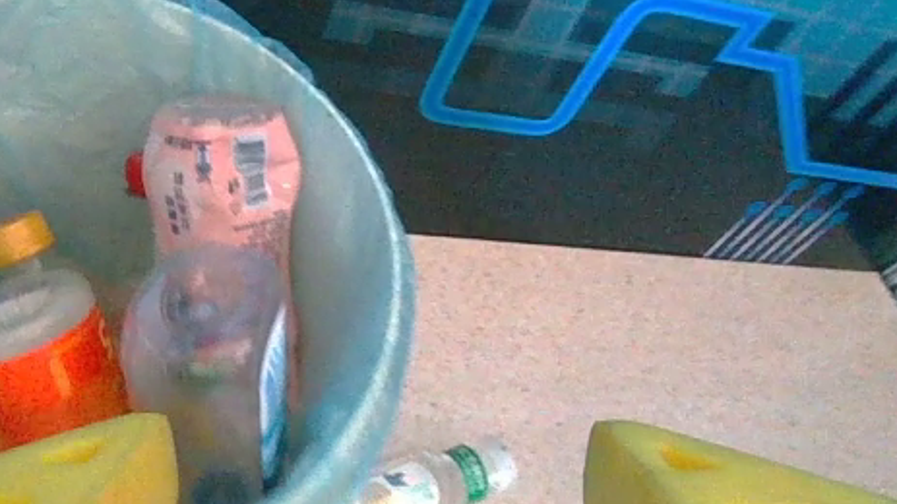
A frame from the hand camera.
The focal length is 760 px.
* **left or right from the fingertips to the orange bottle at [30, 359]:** left
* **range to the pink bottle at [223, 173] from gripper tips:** 23.9 cm
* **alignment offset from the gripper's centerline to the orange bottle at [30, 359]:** left by 12.9 cm and down by 11.1 cm
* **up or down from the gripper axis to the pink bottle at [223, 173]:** down
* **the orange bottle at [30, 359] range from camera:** 27.6 cm
